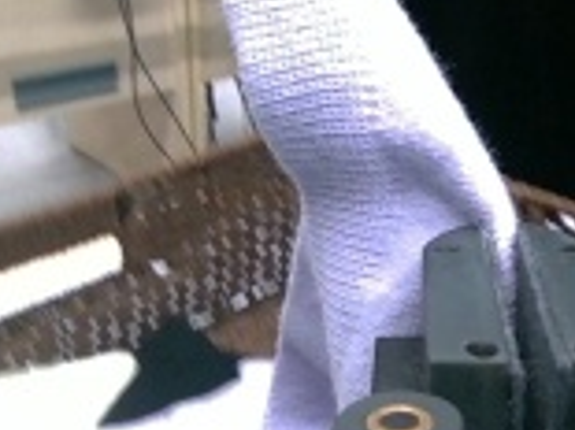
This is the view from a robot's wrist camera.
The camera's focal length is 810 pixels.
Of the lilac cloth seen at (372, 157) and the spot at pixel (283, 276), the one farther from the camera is the spot at pixel (283, 276).
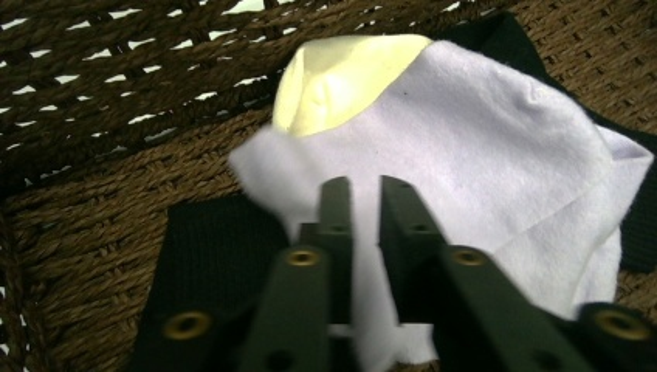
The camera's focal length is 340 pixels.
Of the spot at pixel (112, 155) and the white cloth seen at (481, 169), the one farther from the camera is the spot at pixel (112, 155).
